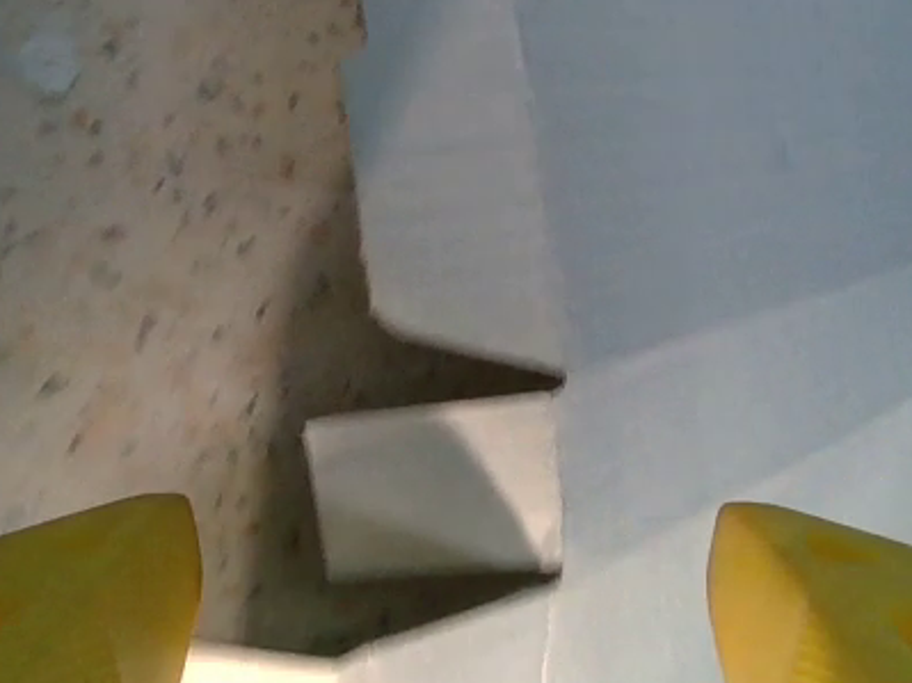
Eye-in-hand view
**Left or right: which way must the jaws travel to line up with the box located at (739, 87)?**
right

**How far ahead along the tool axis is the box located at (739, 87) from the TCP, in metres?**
0.080 m

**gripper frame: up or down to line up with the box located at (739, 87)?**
up

